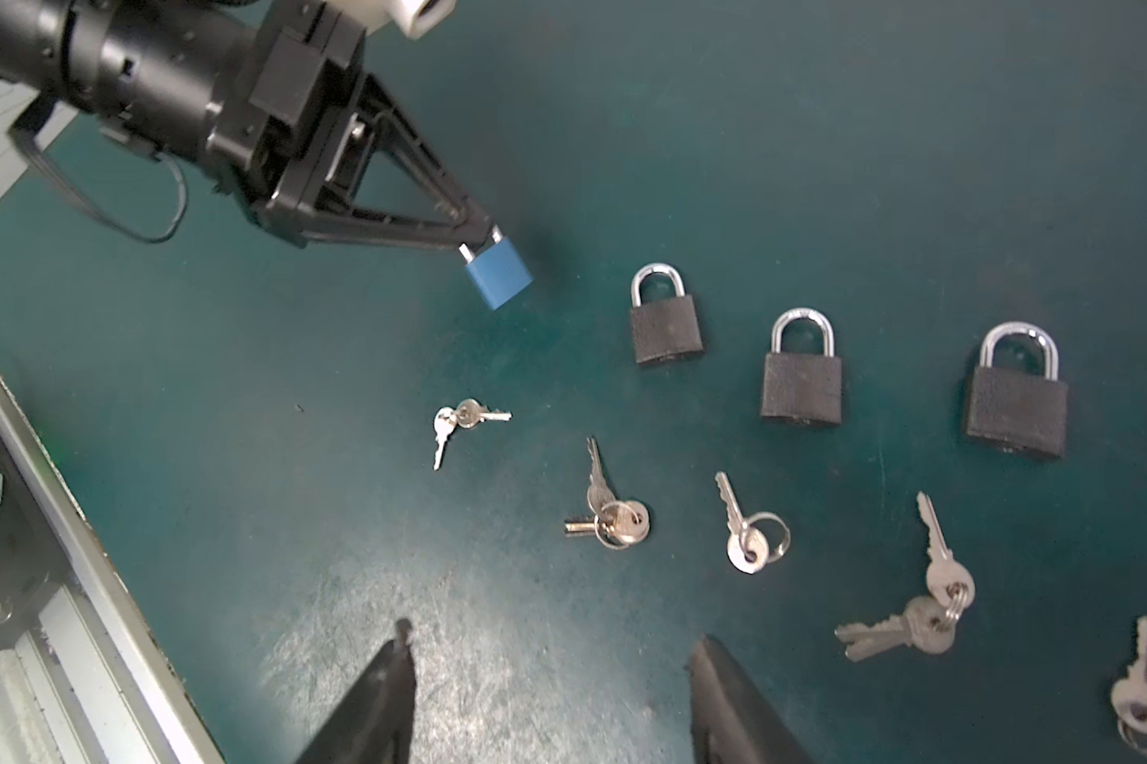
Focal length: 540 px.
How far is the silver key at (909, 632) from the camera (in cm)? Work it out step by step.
True span ≈ 3.7 cm
Endpoints: (847, 656), (944, 619)
Span in the image = √((944 − 847)² + (656 − 619)²) = 104 px
Depth = focal length × true span / span in the image = 540 × 3.7 / 104 = 19.2 cm
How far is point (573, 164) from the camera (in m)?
0.33
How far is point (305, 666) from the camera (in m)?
0.26
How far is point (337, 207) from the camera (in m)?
0.22
